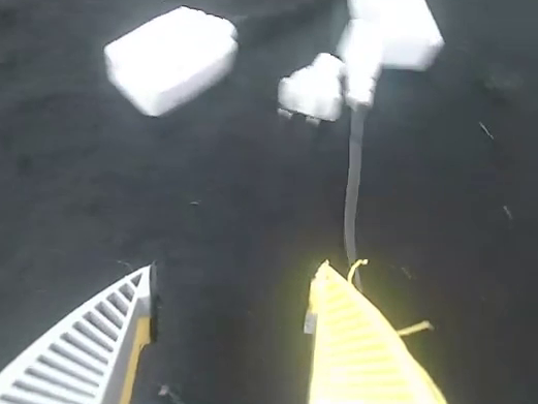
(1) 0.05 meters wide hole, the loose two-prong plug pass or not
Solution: yes
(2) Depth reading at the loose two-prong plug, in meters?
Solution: 0.220
